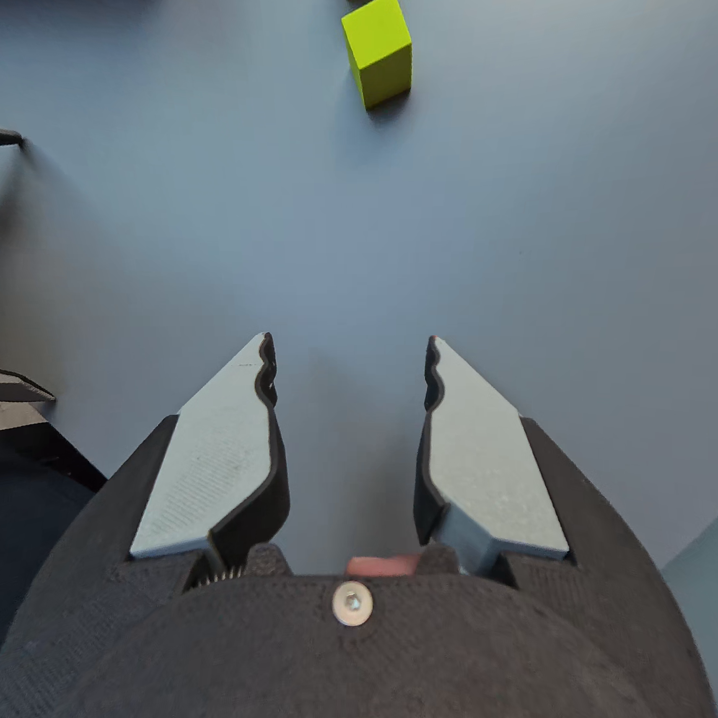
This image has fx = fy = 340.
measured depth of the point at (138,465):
74 millimeters
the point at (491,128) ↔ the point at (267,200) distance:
122 millimeters
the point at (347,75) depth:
186 millimeters
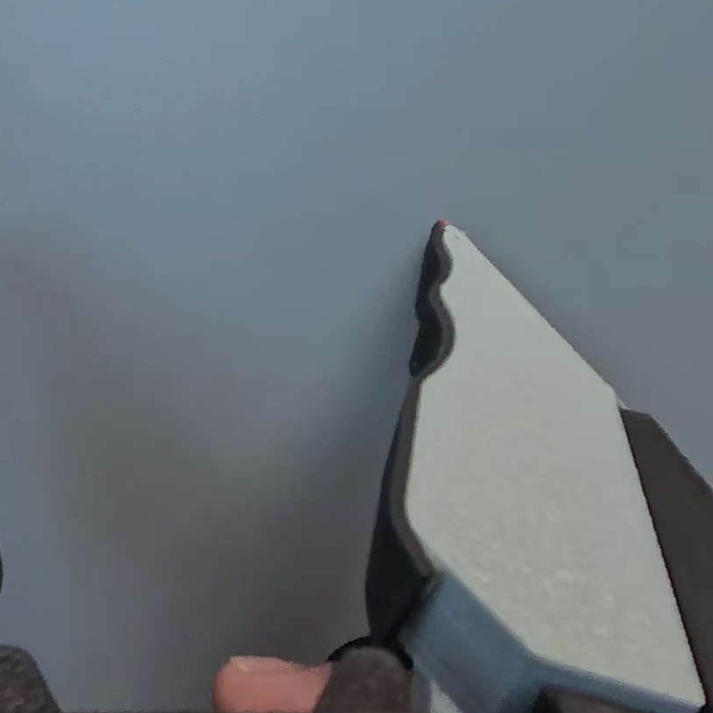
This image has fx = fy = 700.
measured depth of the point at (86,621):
176 millimeters
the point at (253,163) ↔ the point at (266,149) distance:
4 millimeters
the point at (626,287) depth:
164 millimeters
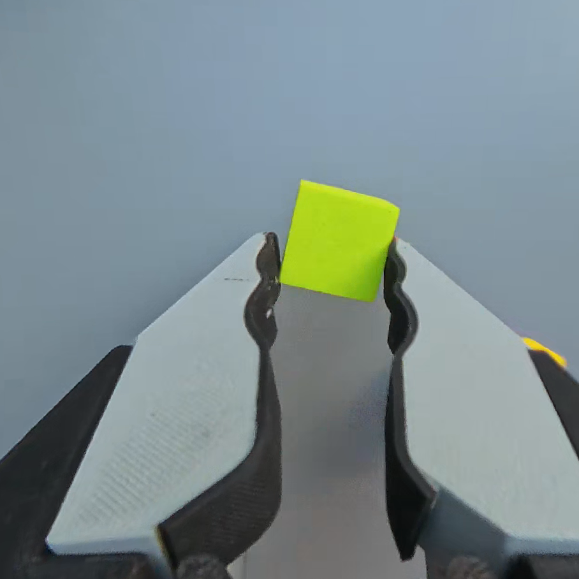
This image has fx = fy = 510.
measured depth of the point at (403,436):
76 millimeters
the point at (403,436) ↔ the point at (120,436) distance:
42 millimeters
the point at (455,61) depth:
186 millimeters
